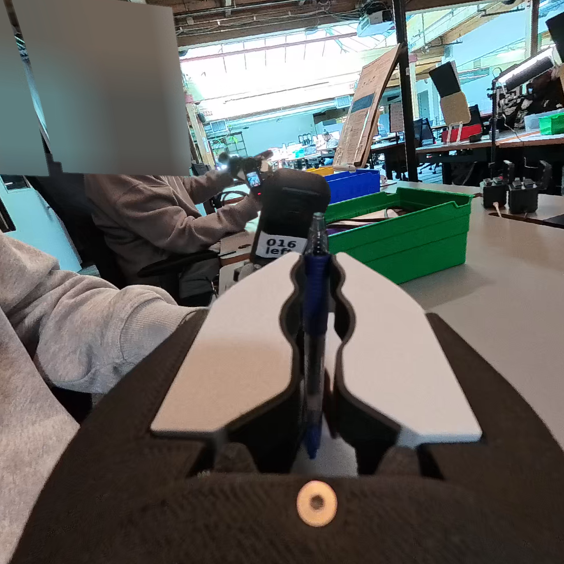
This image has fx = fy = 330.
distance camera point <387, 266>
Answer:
44.5 cm, roughly.
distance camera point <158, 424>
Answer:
6.9 cm, roughly.
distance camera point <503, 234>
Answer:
53.8 cm, roughly.
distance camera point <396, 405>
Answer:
6.8 cm, roughly.
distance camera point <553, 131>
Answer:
175.9 cm, roughly.
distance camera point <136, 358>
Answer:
37.4 cm, roughly.
